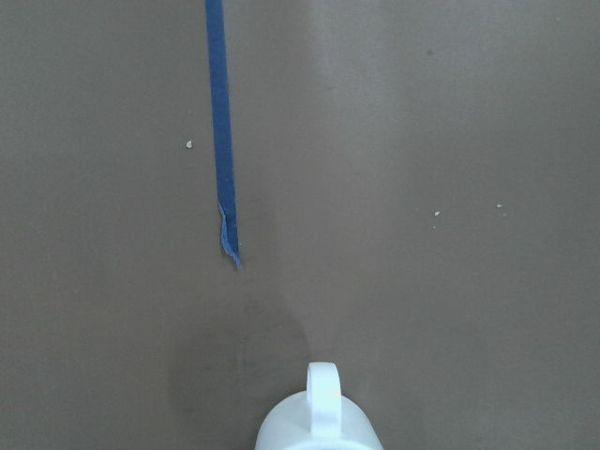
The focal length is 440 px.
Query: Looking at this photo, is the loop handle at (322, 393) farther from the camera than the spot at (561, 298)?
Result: no
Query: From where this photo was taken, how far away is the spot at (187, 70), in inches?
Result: 9.6
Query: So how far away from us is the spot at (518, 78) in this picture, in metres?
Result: 0.249
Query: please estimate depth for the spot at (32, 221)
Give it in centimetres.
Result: 24.0
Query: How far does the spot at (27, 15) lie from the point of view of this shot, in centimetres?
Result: 24.1
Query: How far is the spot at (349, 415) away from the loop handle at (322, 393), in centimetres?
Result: 2.9
